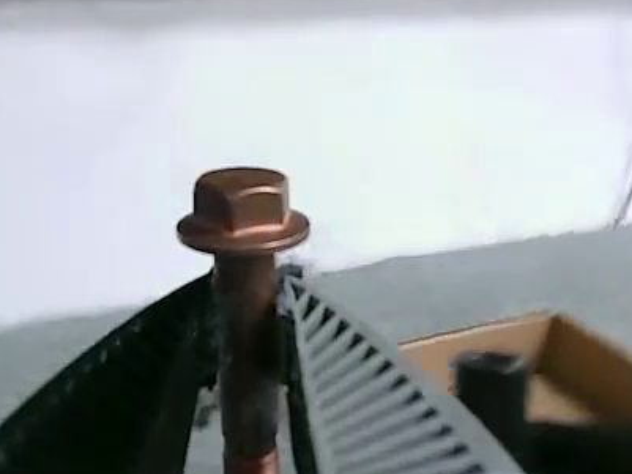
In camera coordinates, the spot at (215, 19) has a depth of 48 cm.
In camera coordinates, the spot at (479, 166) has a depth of 66 cm.
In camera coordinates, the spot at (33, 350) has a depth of 46 cm.
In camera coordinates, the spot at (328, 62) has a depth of 54 cm.
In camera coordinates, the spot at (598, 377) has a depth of 44 cm.
